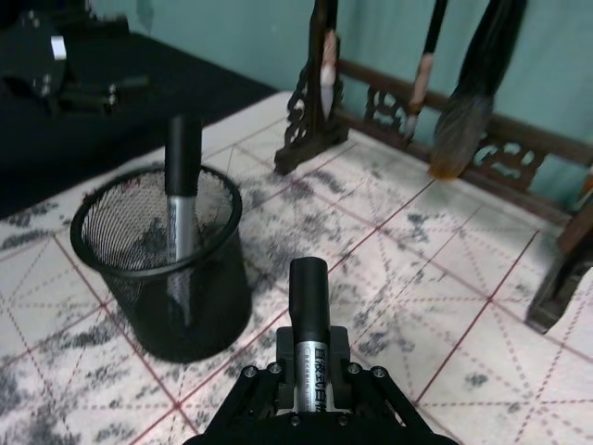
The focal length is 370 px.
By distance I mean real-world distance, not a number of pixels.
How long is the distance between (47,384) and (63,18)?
10.67 inches

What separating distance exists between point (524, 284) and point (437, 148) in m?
0.122

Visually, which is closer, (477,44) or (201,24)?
(477,44)

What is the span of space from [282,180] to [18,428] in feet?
0.869

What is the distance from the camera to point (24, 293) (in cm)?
26.9

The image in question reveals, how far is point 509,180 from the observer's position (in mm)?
255

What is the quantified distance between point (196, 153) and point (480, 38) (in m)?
0.172

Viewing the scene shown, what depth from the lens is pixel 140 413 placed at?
209 mm

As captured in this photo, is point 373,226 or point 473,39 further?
point 373,226

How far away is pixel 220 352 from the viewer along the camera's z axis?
9.25 inches

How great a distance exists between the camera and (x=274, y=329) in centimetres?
24.7

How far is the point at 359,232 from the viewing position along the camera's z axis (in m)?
0.308

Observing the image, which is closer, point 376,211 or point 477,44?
point 477,44

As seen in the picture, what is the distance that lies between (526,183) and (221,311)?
0.219m

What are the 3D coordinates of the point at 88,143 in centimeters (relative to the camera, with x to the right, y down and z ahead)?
(-23.5, -9.1, 41.4)

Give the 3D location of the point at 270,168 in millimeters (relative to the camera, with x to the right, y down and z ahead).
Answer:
(-25, -56, 376)

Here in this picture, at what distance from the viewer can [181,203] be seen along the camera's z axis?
0.691 feet

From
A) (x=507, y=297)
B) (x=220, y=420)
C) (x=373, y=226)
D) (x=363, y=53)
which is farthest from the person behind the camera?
(x=363, y=53)

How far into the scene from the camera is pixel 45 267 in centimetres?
28.6

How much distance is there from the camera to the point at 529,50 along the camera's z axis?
29.7 centimetres

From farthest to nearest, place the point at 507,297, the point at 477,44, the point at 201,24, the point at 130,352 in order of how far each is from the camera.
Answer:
the point at 201,24, the point at 507,297, the point at 130,352, the point at 477,44

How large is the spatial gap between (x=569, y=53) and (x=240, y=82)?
388mm

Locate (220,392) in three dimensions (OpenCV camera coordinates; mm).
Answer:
(-44, 102, 217)
